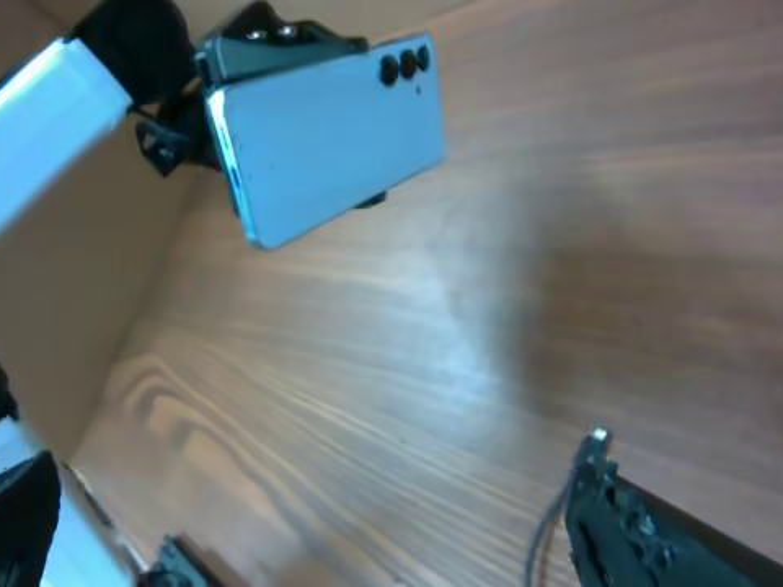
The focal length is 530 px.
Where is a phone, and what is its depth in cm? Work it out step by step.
Location: (328, 127)
Edges: (317, 64), (355, 206)
Apparent size = √((355 − 317)² + (206 − 64)²) = 147 px
Physical size ≈ 6.8 cm
Depth = focal length × physical size / apparent size = 530 × 6.8 / 147 = 24.5 cm
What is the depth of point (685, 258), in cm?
36.8
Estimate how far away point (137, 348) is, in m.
0.91
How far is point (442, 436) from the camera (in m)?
0.45
